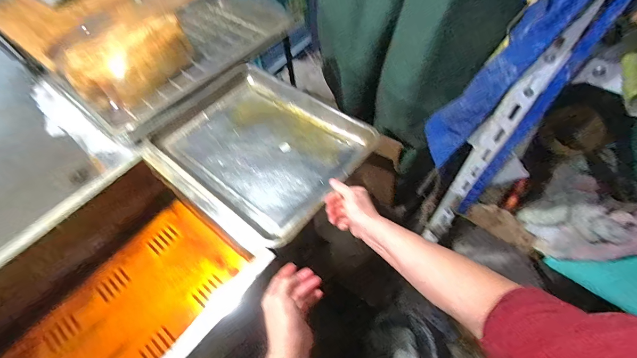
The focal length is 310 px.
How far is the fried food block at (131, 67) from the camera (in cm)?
80.6
